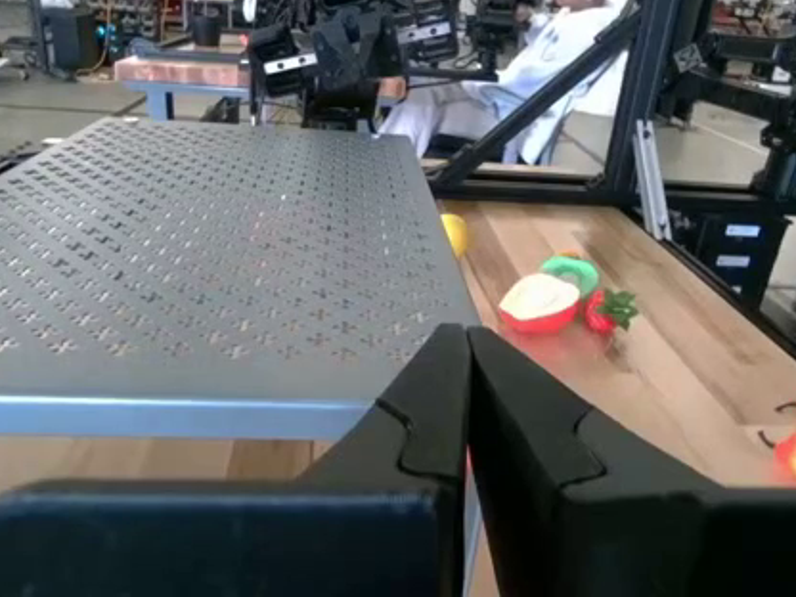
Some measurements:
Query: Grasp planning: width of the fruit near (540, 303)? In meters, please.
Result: 0.060
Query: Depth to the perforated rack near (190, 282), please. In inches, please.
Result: 9.1
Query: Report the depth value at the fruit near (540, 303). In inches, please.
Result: 19.5
